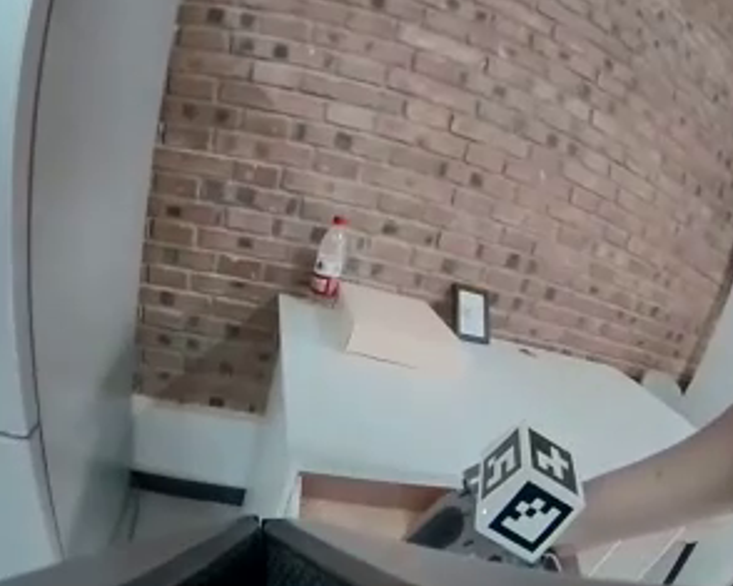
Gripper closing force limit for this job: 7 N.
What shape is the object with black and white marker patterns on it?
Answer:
It is shaped like a cube.
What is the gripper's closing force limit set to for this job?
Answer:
7 N
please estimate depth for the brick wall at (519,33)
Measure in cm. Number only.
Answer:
95
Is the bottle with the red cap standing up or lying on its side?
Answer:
The bottle is standing upright.
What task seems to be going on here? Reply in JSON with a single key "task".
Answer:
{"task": "using a hand-held gripper at an open drawer in a white cabinet"}
